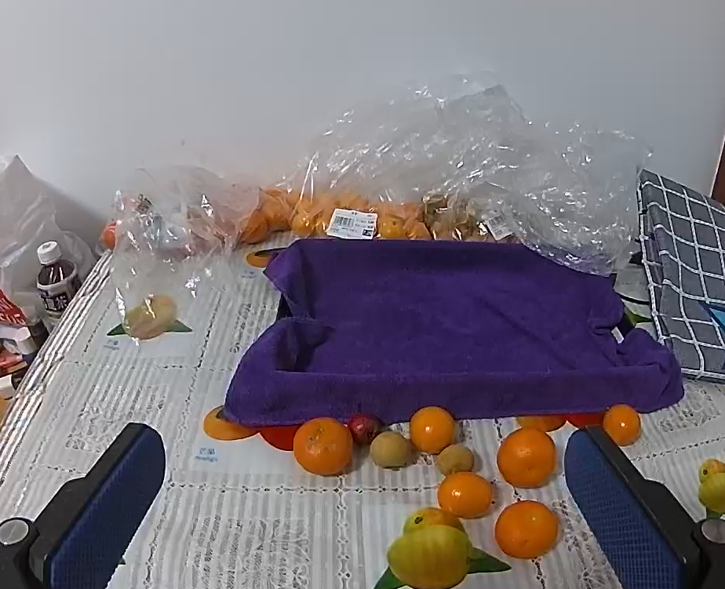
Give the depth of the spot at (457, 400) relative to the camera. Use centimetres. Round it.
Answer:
36 cm
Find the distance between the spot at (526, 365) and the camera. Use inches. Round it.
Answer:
16 in
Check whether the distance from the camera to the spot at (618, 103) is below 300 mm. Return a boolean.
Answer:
False
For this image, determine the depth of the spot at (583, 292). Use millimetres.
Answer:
490 mm
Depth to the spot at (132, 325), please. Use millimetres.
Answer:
431 mm
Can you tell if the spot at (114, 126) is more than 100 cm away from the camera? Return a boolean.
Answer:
False
